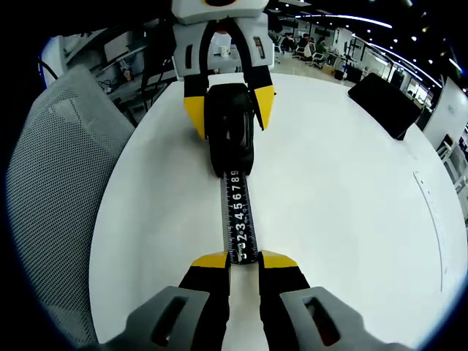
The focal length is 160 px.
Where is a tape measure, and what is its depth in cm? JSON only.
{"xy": [243, 248], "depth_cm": 11.8}
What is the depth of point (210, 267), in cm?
7.7
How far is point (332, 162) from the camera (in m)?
0.187
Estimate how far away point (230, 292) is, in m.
0.105
